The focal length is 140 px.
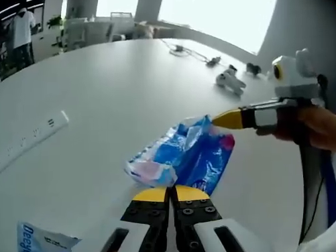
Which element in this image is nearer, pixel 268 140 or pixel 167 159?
pixel 167 159

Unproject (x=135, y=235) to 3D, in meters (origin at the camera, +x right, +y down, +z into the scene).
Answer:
(-0.016, 0.053, 0.053)

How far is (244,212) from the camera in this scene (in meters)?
0.187

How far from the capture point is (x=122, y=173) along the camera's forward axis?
205 millimetres

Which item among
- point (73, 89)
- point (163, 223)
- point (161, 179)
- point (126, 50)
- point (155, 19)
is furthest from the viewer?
point (155, 19)

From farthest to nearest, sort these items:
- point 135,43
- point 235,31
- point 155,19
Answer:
point 155,19, point 235,31, point 135,43

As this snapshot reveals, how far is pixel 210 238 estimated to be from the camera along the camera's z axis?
0.049 metres

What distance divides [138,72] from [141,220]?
48.7 cm

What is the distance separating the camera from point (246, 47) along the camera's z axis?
58.74 inches

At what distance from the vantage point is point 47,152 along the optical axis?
0.612 feet

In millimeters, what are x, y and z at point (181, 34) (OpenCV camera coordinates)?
(214, -1439, 1904)

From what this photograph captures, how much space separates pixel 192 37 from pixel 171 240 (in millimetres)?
2292

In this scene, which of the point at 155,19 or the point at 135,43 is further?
the point at 155,19

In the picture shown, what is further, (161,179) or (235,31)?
(235,31)

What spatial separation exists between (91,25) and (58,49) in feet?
5.819

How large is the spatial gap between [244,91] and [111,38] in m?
1.205

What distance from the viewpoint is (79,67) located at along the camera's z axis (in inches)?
17.24

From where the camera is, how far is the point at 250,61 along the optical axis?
1539mm

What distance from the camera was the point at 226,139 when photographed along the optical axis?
170 mm

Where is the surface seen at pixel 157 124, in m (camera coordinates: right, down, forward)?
(-0.023, -0.004, 0.303)

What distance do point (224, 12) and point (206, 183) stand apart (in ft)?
7.183

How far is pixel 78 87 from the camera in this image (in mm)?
342

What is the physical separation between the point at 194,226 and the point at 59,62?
720mm
